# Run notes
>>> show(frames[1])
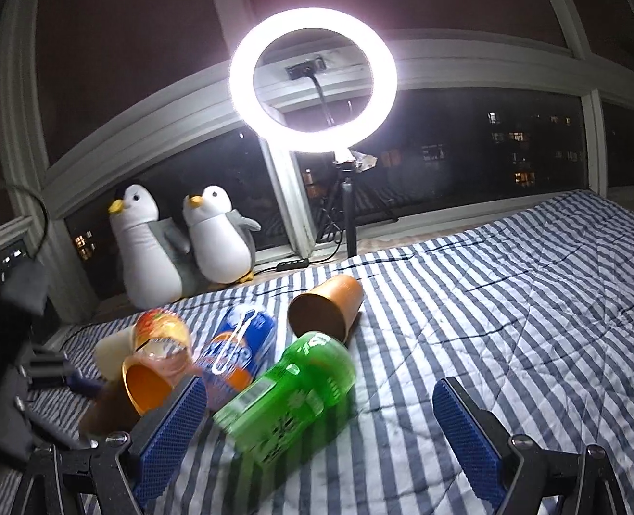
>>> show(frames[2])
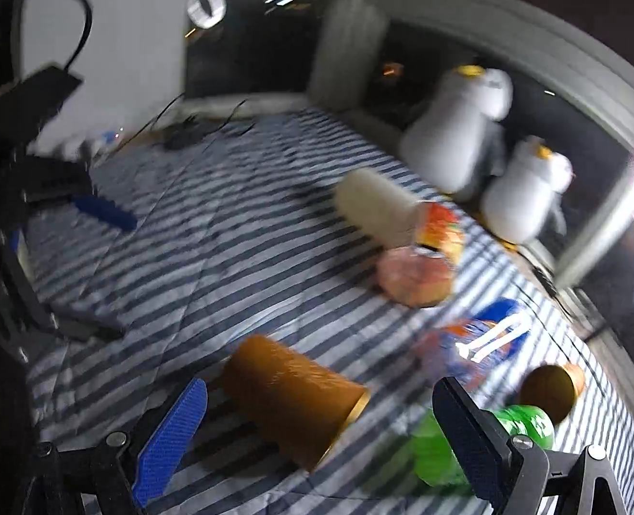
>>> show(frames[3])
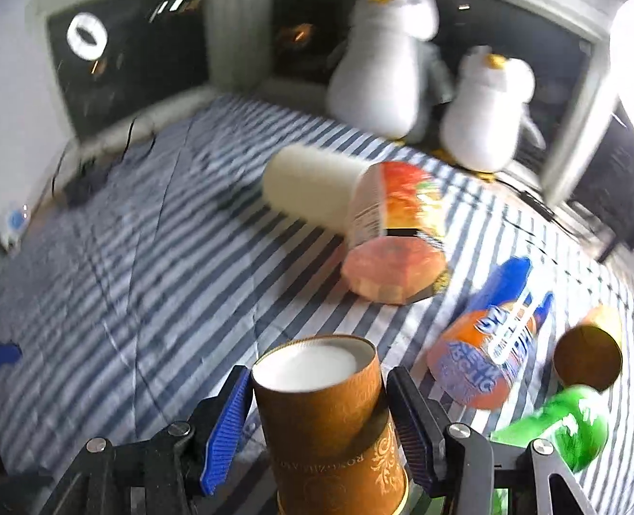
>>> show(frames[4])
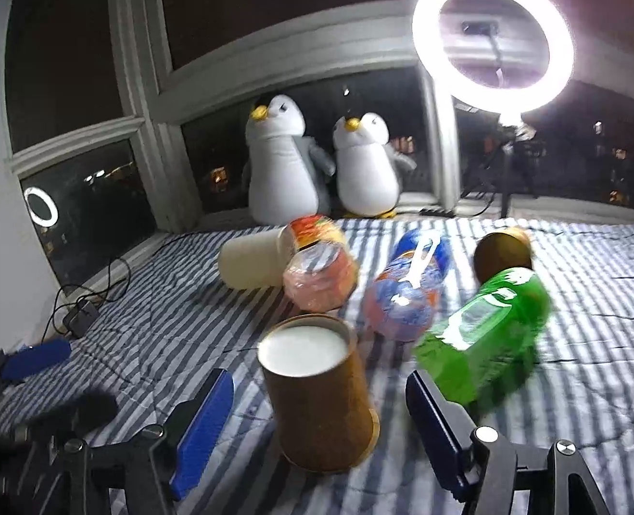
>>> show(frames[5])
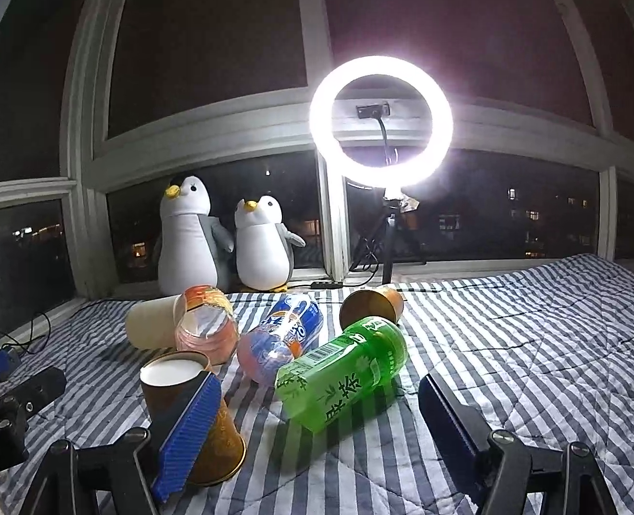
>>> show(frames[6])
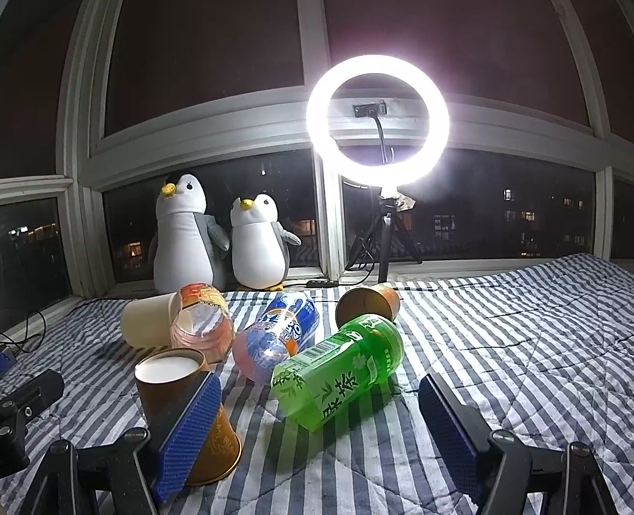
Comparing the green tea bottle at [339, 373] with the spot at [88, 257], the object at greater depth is the spot at [88, 257].
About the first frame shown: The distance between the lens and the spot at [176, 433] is 7.7cm.
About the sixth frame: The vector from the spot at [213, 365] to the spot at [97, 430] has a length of 16.1cm.
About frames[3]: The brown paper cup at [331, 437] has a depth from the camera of 8.6cm.
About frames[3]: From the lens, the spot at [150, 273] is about 24.7cm away.
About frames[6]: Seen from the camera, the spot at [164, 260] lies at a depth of 59.2cm.
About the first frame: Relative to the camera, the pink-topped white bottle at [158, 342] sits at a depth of 28.9cm.
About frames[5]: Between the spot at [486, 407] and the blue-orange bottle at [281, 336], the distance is 20.4cm.
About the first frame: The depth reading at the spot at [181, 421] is 8.3cm.
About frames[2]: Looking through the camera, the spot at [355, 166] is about 49.9cm away.
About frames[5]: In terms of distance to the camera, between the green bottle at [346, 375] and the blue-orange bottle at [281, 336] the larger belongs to the blue-orange bottle.
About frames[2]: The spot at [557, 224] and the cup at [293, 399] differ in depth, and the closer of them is the cup at [293, 399].
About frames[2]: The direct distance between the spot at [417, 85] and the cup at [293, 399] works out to 72.5cm.
